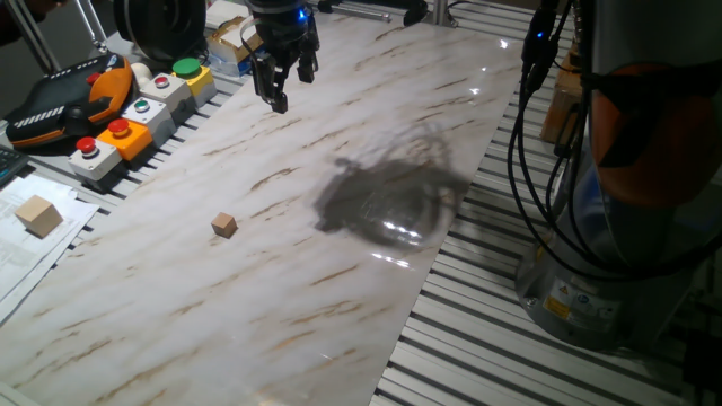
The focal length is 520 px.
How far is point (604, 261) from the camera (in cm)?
66.2
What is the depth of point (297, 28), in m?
0.73
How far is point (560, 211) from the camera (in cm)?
71.1
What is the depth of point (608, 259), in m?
0.66
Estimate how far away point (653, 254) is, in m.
0.65
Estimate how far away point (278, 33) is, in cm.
72.5
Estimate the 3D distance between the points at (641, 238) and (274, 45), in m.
0.55
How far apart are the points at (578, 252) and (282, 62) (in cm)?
49.3
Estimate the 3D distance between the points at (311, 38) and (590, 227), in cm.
50.0
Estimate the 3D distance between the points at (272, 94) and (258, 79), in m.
0.03
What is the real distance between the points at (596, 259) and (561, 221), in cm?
6.8
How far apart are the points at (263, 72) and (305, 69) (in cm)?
13.0
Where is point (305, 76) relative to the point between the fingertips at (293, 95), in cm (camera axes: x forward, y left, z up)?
1.9, -1.6, 3.6
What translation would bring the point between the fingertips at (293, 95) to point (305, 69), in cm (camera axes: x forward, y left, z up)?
0.8, -1.8, 4.4
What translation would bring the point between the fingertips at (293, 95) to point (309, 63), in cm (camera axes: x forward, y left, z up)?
-0.5, -2.6, 5.0
